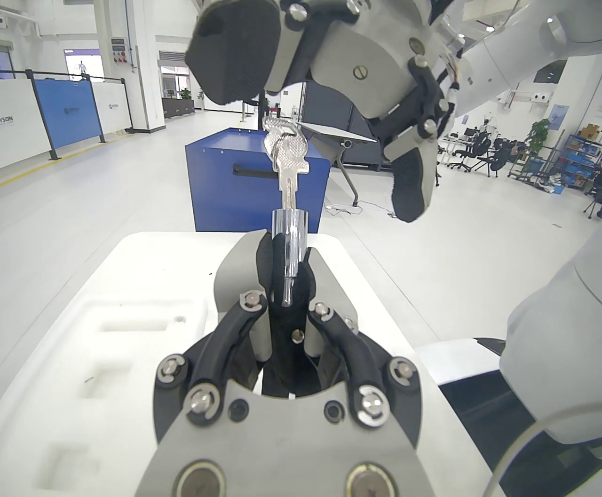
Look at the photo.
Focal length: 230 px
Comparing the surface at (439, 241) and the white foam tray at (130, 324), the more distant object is the surface at (439, 241).
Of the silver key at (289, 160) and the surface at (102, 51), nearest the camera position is the silver key at (289, 160).
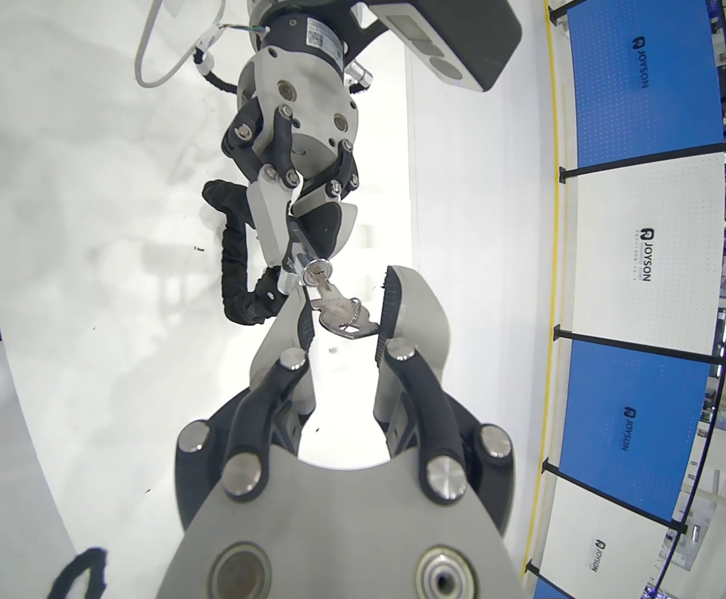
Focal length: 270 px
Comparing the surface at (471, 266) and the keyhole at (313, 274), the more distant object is the surface at (471, 266).
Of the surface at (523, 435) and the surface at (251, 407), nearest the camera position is the surface at (251, 407).
